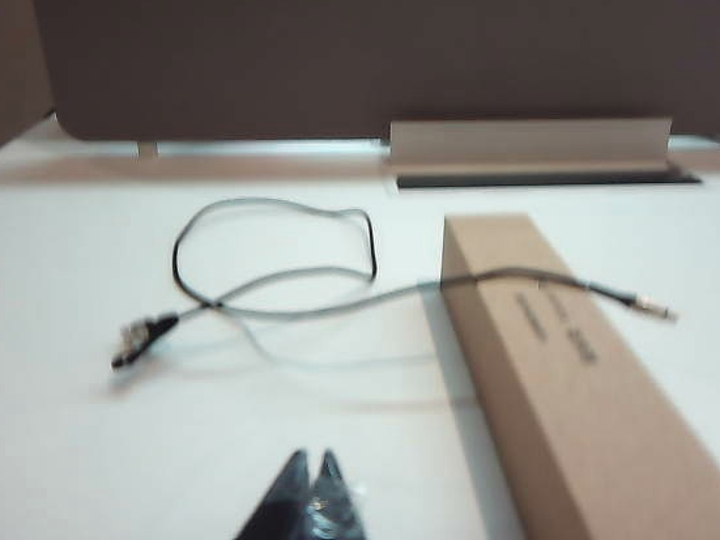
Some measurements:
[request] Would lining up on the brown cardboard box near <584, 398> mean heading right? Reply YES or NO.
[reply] YES
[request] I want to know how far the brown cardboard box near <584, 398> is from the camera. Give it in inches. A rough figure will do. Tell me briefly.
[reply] Depth: 11 inches.
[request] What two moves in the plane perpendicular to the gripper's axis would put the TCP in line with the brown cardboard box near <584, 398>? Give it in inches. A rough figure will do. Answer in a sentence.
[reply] Move 4 inches right and 5 inches down.
